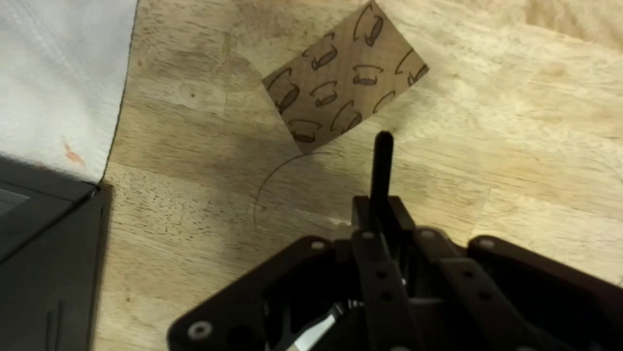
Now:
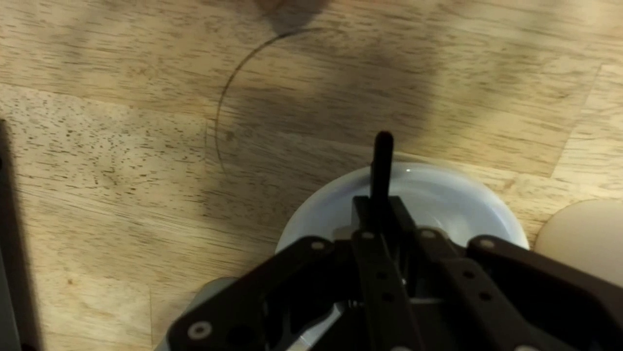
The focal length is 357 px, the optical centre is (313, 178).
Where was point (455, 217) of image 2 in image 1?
hidden
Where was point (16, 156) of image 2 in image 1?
[114, 209]
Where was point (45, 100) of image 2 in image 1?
[144, 176]
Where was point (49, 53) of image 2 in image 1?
[155, 148]
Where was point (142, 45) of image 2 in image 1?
[217, 150]
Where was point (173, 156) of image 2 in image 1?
[223, 218]
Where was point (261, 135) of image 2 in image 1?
[284, 210]
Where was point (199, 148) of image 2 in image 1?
[242, 214]
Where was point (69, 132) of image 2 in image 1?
[155, 197]
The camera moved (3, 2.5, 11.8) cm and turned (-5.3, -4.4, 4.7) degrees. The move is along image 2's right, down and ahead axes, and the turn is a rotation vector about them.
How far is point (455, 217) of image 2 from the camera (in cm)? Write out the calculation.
Match in image 1: hidden, so can't triangulate
Depth ≈ 19.7 cm
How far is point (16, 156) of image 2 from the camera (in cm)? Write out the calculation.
Match in image 1: (114, 209)
Lens distortion: small
With the camera's turn undone = (114, 209) rotated by (5.3, 4.4, -4.7) degrees = (151, 190)
Parallax in x = 151 - 16 = 135 px
Pixels from centre = 151 - 313 = -162 px
Depth = (focal length × move right - pixels from centre × move ahead) / parallax = (357 × 3 - (-162) × 11.8) / 135 = (1071 - (-1911.6)) / 135 = 2982.6 / 135 = 22.1 cm
